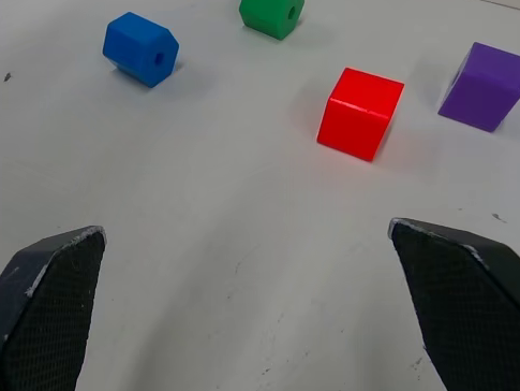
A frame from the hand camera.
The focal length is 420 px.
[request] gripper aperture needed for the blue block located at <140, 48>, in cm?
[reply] The estimated width of the blue block located at <140, 48> is 4.1 cm.
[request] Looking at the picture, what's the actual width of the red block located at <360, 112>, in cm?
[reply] Side to side, the width of the red block located at <360, 112> is about 2.9 cm.
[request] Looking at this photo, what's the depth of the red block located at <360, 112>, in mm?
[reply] The distance between the lens and the red block located at <360, 112> is 186 mm.
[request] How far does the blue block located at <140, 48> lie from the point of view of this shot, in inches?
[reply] Along the camera's viewing axis, the blue block located at <140, 48> is 8.4 in out.
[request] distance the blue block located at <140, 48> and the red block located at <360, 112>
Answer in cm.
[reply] From the blue block located at <140, 48> to the red block located at <360, 112> it is 11.2 cm.
